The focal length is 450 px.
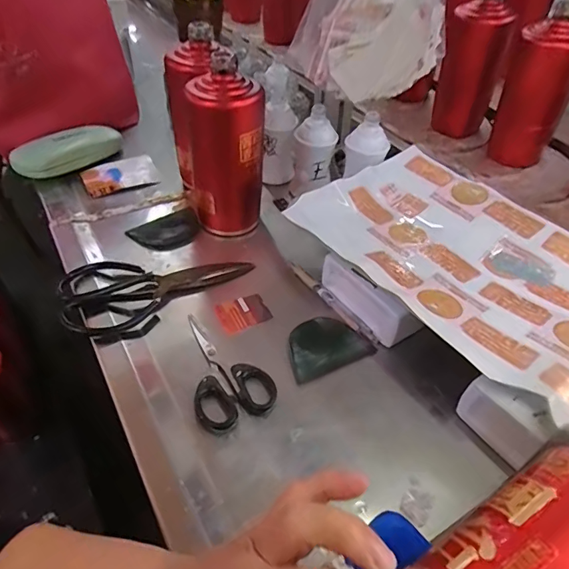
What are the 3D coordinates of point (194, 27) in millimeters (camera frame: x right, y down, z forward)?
(-101, -289, 509)

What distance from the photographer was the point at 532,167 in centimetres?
64.2

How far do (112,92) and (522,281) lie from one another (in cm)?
63.8

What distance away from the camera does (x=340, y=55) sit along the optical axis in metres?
0.483

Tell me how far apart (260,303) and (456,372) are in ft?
0.665

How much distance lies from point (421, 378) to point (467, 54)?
19.01 inches

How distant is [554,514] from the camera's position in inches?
8.12

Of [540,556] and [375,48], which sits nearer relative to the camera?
[540,556]

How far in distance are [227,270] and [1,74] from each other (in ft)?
1.324

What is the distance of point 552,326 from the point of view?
0.391 meters

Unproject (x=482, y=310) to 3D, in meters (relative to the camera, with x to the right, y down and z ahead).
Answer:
(0.179, 0.023, 0.408)

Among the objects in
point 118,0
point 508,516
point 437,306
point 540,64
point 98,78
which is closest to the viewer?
point 508,516

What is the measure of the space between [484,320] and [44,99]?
64.7 cm

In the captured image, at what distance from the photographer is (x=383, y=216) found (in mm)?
524

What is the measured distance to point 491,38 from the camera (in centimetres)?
61.2

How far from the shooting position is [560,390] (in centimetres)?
33.9

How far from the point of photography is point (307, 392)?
400mm

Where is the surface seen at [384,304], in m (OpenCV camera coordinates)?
(0.094, 0.019, 0.424)

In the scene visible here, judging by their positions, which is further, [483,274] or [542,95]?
[542,95]

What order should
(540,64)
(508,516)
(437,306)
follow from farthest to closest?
(540,64)
(437,306)
(508,516)

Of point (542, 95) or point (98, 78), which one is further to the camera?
point (98, 78)

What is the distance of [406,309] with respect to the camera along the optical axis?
40.8cm

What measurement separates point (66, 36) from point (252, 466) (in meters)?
0.605
